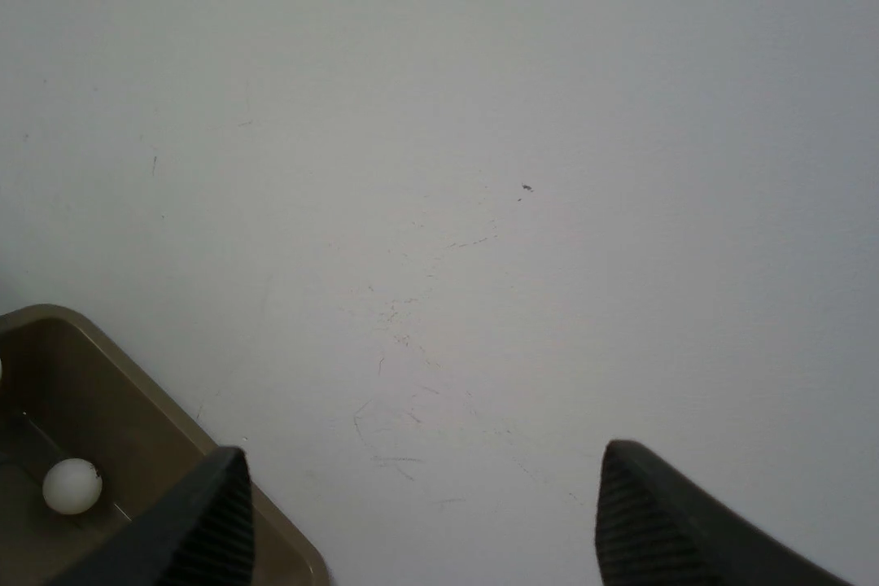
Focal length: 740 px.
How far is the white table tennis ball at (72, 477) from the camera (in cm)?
52.5
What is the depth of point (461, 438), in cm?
48.0
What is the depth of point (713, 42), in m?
0.36
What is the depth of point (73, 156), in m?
0.54
